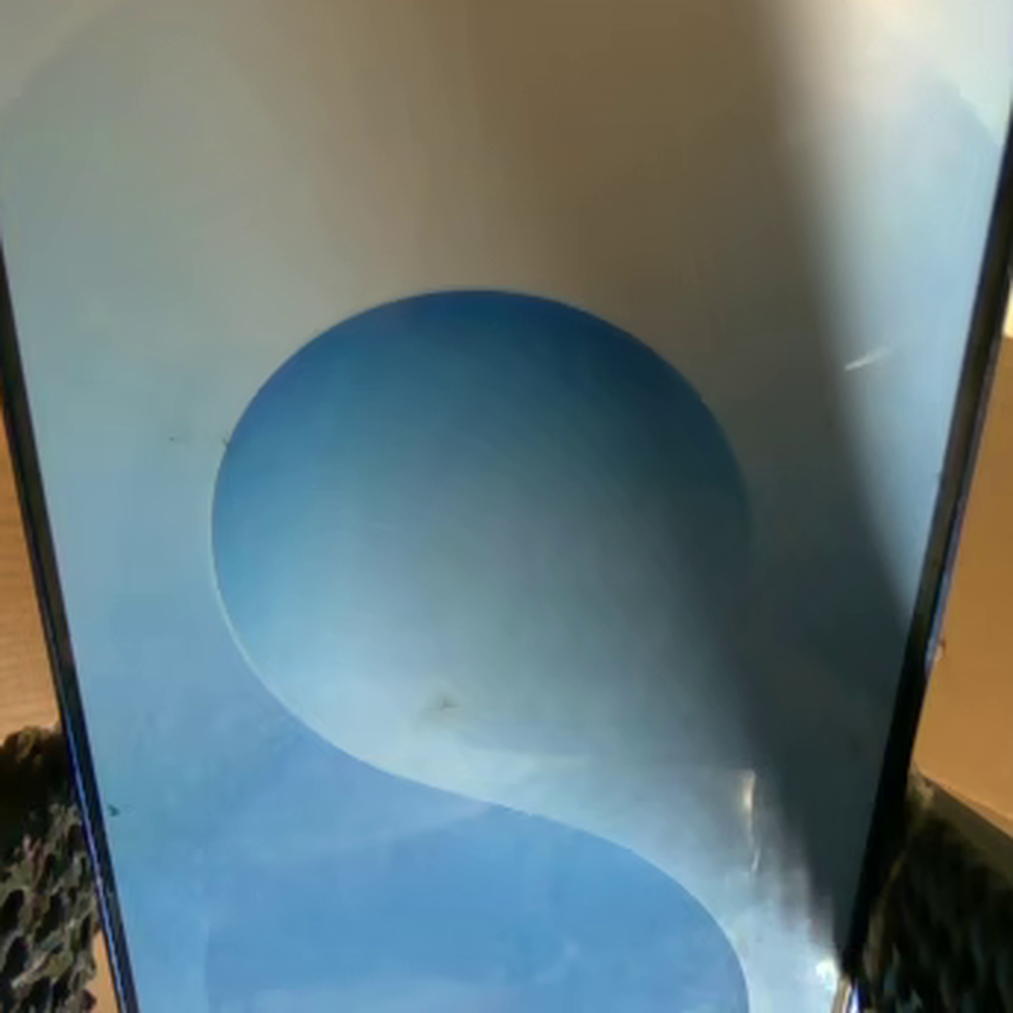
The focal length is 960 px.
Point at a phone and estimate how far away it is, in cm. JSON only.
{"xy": [494, 251], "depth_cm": 6.4}
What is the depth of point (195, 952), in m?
0.08
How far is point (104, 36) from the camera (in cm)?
6.0
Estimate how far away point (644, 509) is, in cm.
7.1
